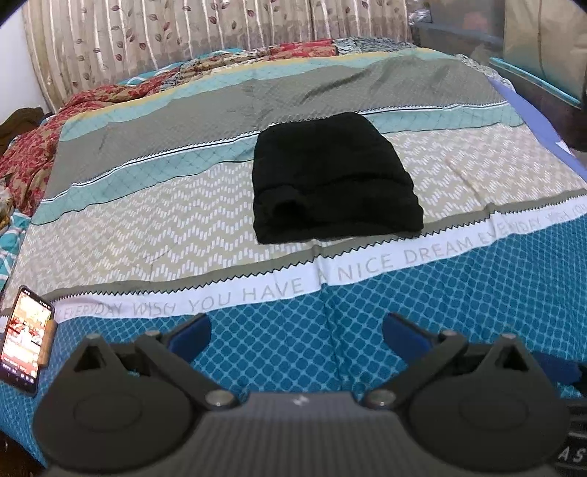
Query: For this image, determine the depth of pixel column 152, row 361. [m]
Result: approx. 0.070 meters
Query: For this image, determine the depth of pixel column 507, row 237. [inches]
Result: approx. 10.3 inches
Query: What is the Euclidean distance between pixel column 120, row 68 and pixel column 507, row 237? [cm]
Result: approx. 150.7 centimeters
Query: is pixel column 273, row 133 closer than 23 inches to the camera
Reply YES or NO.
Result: YES
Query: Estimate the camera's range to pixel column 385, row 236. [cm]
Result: approx. 30.1 centimeters
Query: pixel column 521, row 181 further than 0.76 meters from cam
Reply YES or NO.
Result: NO
